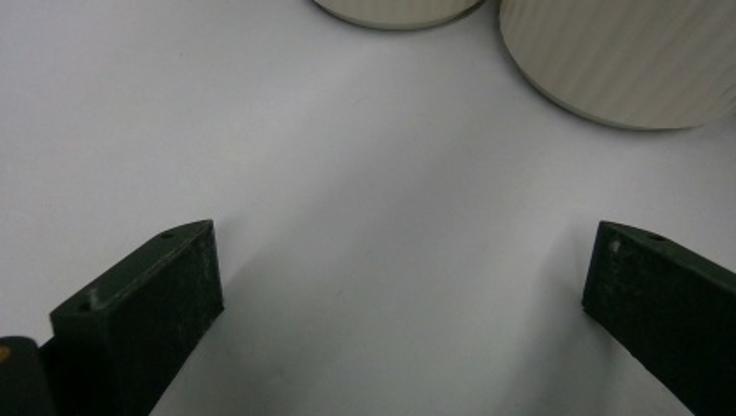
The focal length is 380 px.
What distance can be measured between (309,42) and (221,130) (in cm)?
4.8

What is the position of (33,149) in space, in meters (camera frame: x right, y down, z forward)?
(-0.106, -0.019, 0.119)

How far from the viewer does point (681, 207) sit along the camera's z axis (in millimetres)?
108

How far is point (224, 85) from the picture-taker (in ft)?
0.426

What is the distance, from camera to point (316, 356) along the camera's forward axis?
0.299 ft

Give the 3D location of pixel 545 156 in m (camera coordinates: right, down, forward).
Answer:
(0.055, -0.016, 0.116)

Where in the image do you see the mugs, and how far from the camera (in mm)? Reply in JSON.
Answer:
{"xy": [608, 59], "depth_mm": 101}

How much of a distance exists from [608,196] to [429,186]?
0.052m

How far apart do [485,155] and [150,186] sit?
0.335 feet

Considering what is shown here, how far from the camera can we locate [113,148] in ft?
0.389

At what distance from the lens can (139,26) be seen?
144 millimetres

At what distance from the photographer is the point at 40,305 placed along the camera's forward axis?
97 mm

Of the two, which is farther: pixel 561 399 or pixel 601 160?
pixel 601 160

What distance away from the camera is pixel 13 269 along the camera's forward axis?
10.1cm

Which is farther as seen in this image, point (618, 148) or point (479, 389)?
point (618, 148)

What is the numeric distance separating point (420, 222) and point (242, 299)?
52 millimetres

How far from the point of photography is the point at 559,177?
11.3cm
